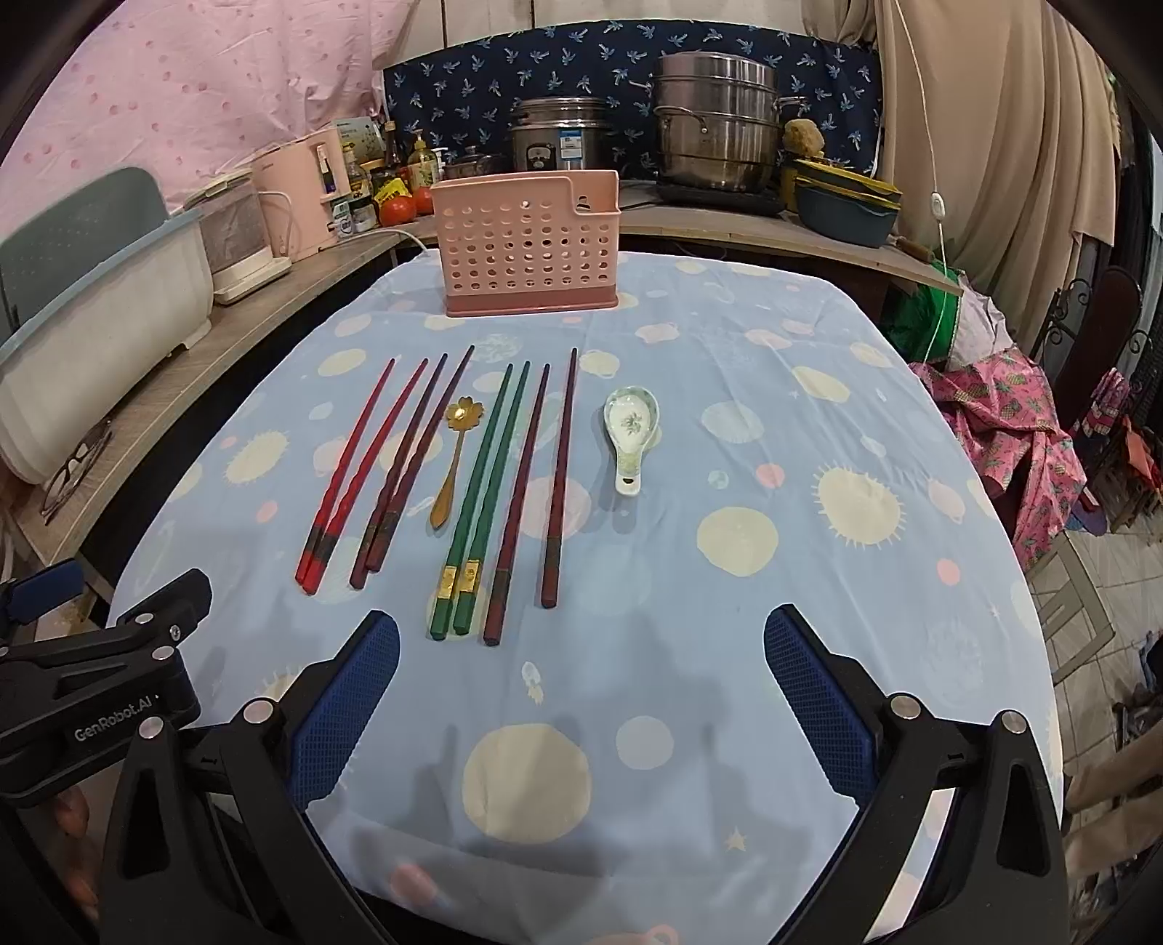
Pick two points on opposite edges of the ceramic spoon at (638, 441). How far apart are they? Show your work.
Real size: about 3.1 cm
Edge pixels: (610, 441), (656, 441)
Size in pixels = 656 - 610 = 46 px
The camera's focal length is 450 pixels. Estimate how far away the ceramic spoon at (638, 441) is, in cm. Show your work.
Distance from the camera = focal length * real size / size in pixels = 450 * 3.1 / 46 = 30.3 cm
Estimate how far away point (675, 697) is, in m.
0.179
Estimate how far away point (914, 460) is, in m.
0.278
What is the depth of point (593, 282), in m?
0.434
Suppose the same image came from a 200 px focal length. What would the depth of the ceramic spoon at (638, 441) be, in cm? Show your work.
Distance from the camera = focal length * real size / size in pixels = 200 * 3.1 / 46 = 13.5 cm
